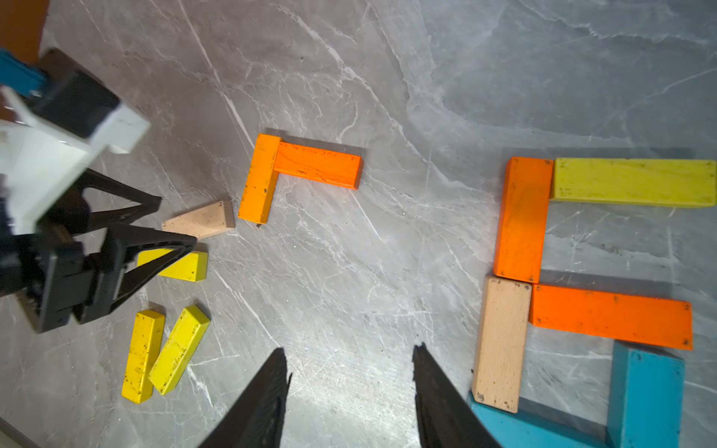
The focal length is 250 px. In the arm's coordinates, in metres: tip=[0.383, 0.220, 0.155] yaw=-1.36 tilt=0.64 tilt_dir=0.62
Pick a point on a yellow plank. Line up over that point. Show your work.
Yellow plank: at (616, 181)
Where the gripper would land: (396, 297)
Gap right in the picture ≈ 0.162 m
Gap up in the picture ≈ 0.088 m
Picture right, in the arm's axes = (cos(yaw), sin(yaw)) = (cos(-1.36), sin(-1.36)) = (0.209, -0.978)
Picture up, in the arm's axes = (-sin(yaw), cos(yaw)) = (0.978, 0.209)
Move = gap right · picture right + gap up · picture up = 0.162 · (0.209, -0.978) + 0.088 · (0.978, 0.209) = (0.120, -0.140) m
New position = tip + move = (0.383, 0.220) + (0.120, -0.140) = (0.503, 0.080) m
Distance to move = √(0.120² + (-0.140)²) = 0.184 m
Already lined up (within 0.02 m)? 0.184 ≥ 0.02, so no
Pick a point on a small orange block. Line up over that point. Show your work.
Small orange block: at (329, 167)
Where the gripper would land: (396, 297)
Gap right in the picture ≈ -0.061 m
Gap up in the picture ≈ 0.114 m
Picture right, in the arm's axes = (cos(yaw), sin(yaw)) = (cos(-1.36), sin(-1.36)) = (0.209, -0.978)
Picture up, in the arm's axes = (-sin(yaw), cos(yaw)) = (0.978, 0.209)
Move = gap right · picture right + gap up · picture up = -0.061 · (0.209, -0.978) + 0.114 · (0.978, 0.209) = (0.099, 0.083) m
New position = tip + move = (0.383, 0.220) + (0.099, 0.083) = (0.482, 0.303) m
Distance to move = √(0.099² + 0.083²) = 0.129 m
Already lined up (within 0.02 m)? 0.129 ≥ 0.02, so no
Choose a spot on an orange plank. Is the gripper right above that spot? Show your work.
Orange plank: at (598, 307)
Where the gripper would land: (396, 297)
Gap right in the picture ≈ 0.144 m
Gap up in the picture ≈ 0.004 m
Picture right, in the arm's axes = (cos(yaw), sin(yaw)) = (cos(-1.36), sin(-1.36)) = (0.209, -0.978)
Picture up, in the arm's axes = (-sin(yaw), cos(yaw)) = (0.978, 0.209)
Move = gap right · picture right + gap up · picture up = 0.144 · (0.209, -0.978) + 0.004 · (0.978, 0.209) = (0.034, -0.140) m
New position = tip + move = (0.383, 0.220) + (0.034, -0.140) = (0.417, 0.080) m
Distance to move = √(0.034² + (-0.140)²) = 0.144 m
Lined up (within 0.02 m)? 0.144 ≥ 0.02, so no
